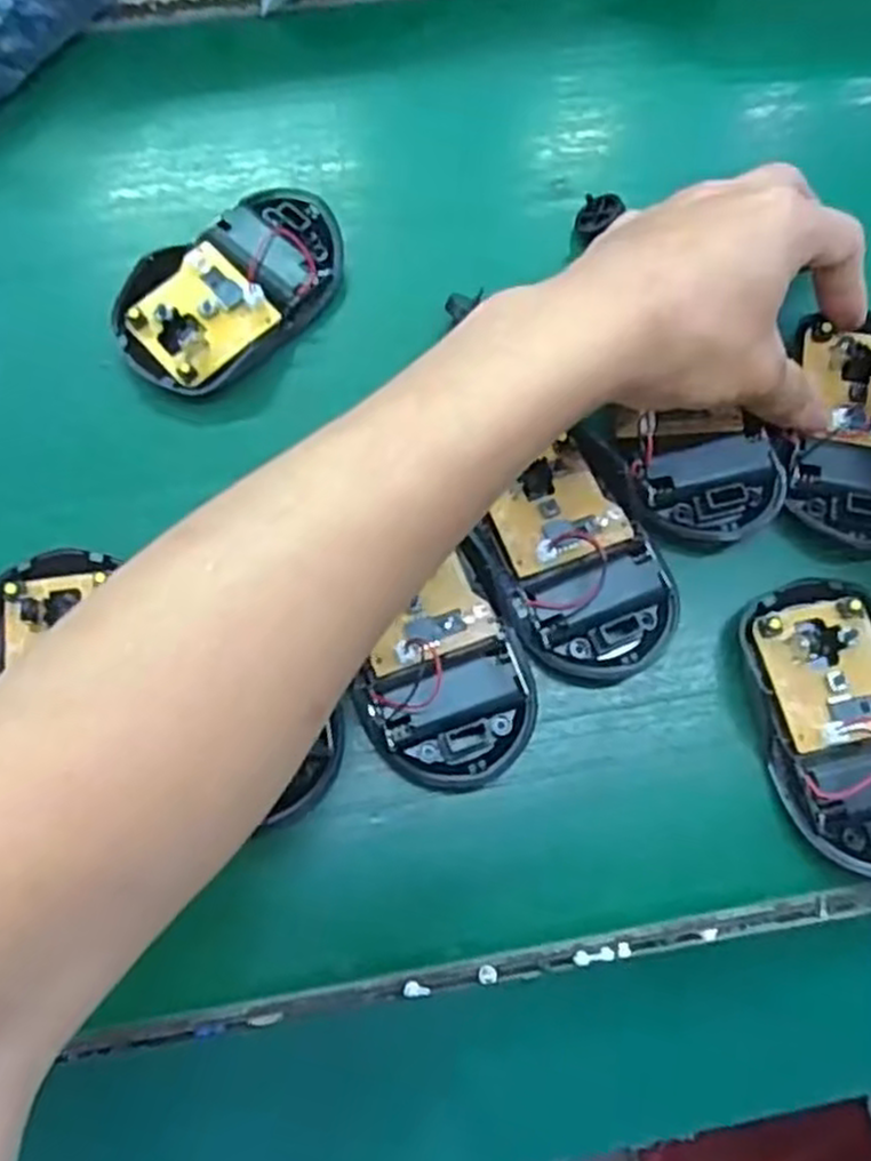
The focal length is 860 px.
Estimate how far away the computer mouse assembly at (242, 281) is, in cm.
33.4
